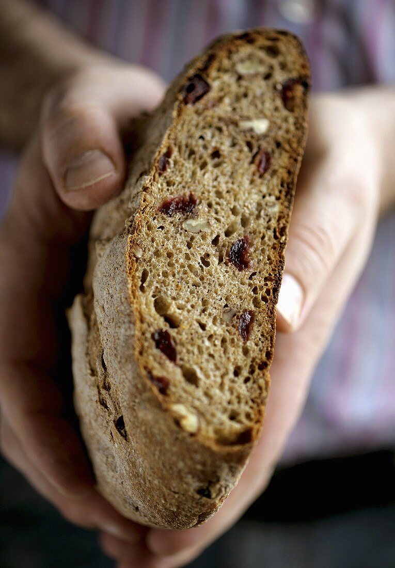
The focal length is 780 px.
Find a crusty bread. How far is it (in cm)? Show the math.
Position in the image: (192, 284)
Edge pixels: (137, 520), (247, 32)
Apparent size = sqrt((247 - 137)^2 + (520 - 32)^2) = 500 px
True size: about 18.0 cm
Distance = focal length * true size / apparent size = 780 * 18.0 / 500 = 28.1 cm
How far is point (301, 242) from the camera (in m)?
0.31
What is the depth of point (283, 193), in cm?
29.5
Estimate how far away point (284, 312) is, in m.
0.30
